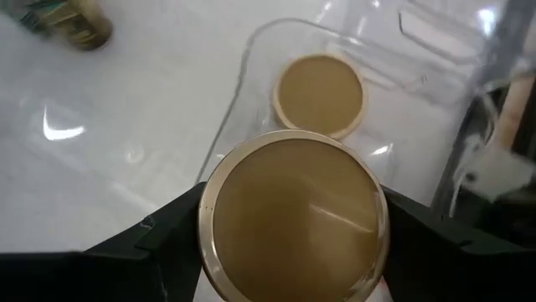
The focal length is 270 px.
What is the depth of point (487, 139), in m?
0.270
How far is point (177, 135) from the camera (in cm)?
28.3
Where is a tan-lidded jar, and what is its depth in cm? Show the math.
Pixel: (295, 221)
Edges: (199, 216), (387, 214)
Size in pixels = sqrt((387 - 199)^2 + (216 - 214)^2) = 188 px
Actual size ≈ 5.6 cm
Depth = focal length * actual size / size in pixels = 270 * 5.6 / 188 = 8.0 cm
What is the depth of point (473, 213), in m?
0.206
